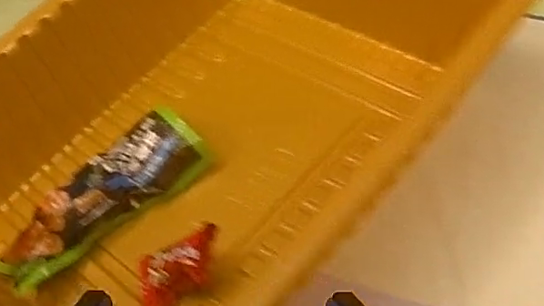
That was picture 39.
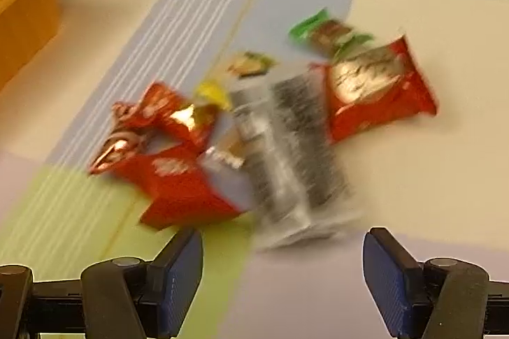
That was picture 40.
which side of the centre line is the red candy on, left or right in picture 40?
right
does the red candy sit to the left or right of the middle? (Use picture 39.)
left
